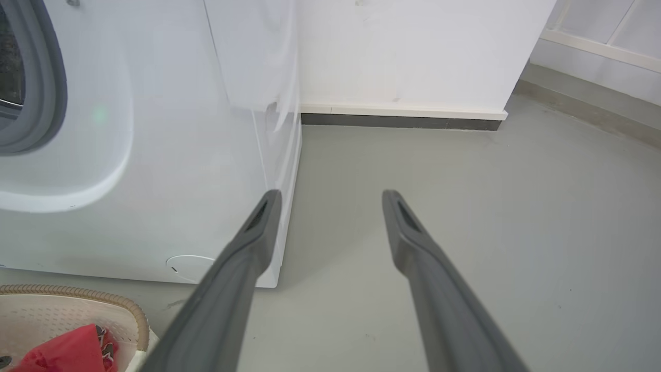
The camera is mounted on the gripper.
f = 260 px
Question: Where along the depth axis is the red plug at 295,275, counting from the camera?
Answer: I can't tell, because I don't see any red plug.

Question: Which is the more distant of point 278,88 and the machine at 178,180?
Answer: Point 278,88.

